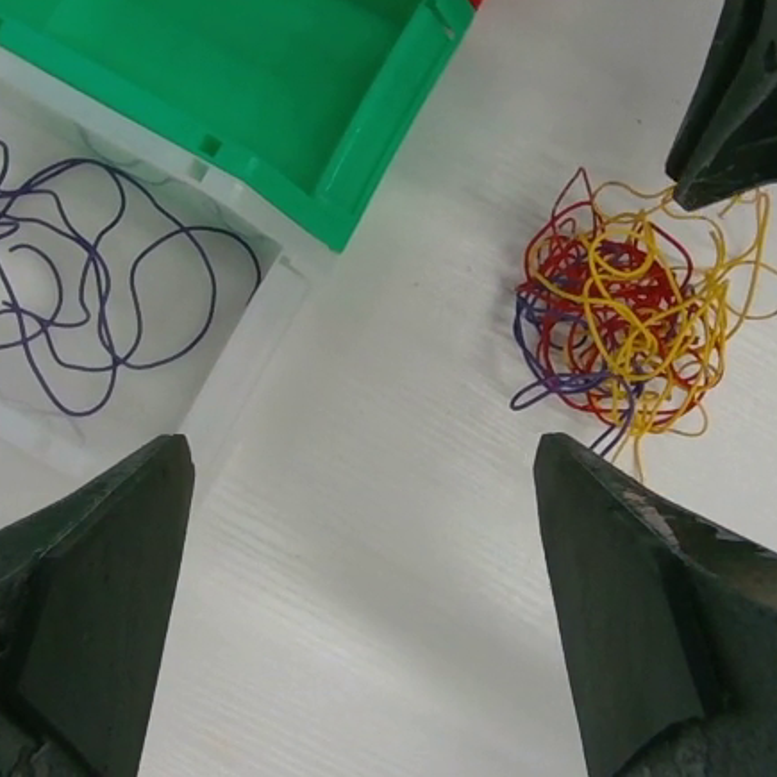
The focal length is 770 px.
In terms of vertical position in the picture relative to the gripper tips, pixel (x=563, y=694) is further down.
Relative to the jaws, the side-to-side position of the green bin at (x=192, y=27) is 7.8 centimeters to the left.
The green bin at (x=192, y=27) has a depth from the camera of 35.2 centimeters.
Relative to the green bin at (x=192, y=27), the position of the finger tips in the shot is lower.
